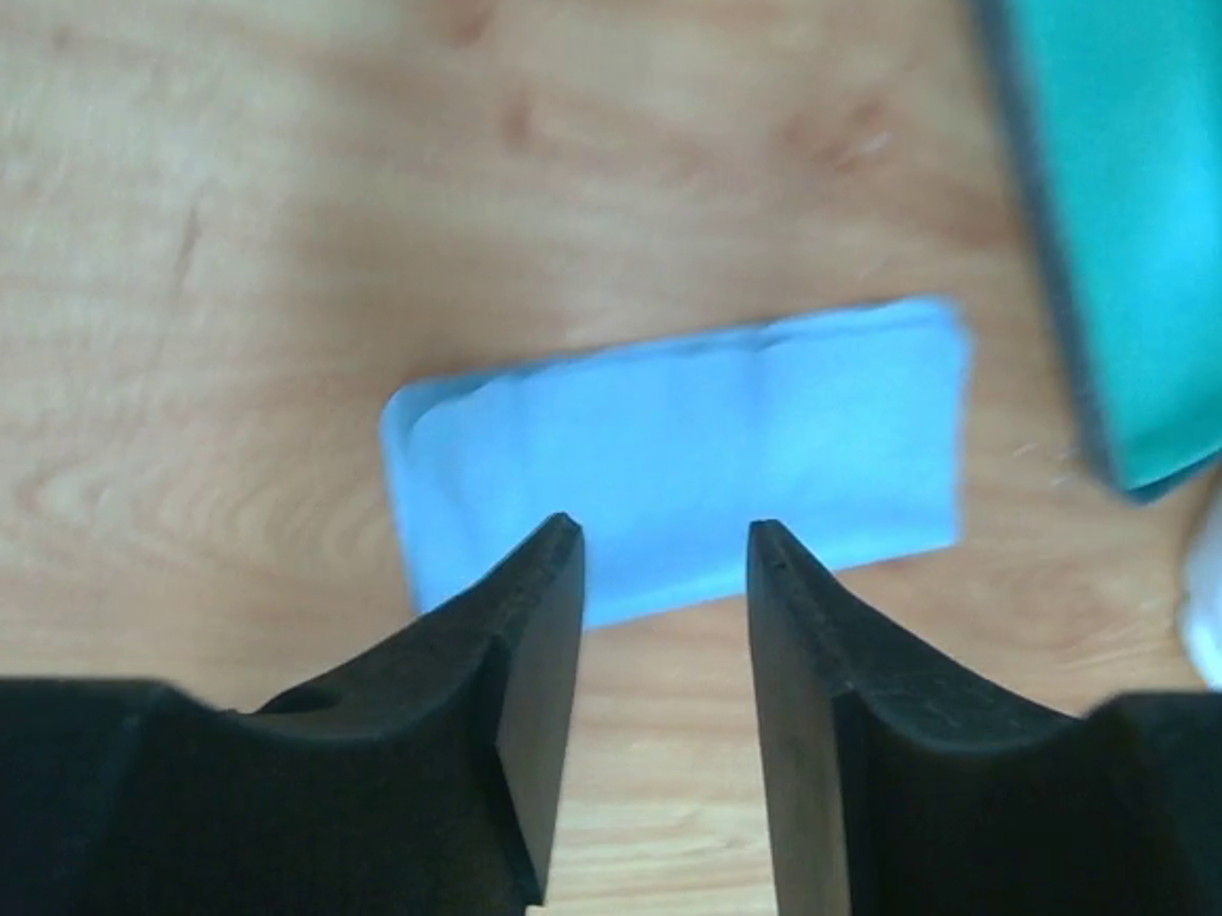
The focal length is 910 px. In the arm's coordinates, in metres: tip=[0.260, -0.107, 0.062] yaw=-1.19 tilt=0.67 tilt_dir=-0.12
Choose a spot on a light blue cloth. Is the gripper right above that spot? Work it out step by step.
Light blue cloth: pixel (691, 435)
Going straight down, the gripper lands at: (572, 425)
Error right in the picture ≈ 0.028 m
Error up in the picture ≈ -0.006 m
Picture right, in the arm's axes = (cos(yaw), sin(yaw)) = (cos(-1.19), sin(-1.19)) = (0.372, -0.928)
Picture up, in the arm's axes = (-sin(yaw), cos(yaw)) = (0.928, 0.372)
Move = error right × picture right + error up × picture up = 0.028 × (0.372, -0.928) + (-0.006) × (0.928, 0.372) = (0.005, -0.028) m
Goal = tip + move = (0.260, -0.107) + (0.005, -0.028) = (0.265, -0.135) m
Length of the move = √(0.005² + (-0.028)²) = 0.028 m
Lined up (within 0.02 m)? 0.028 ≥ 0.02, so no
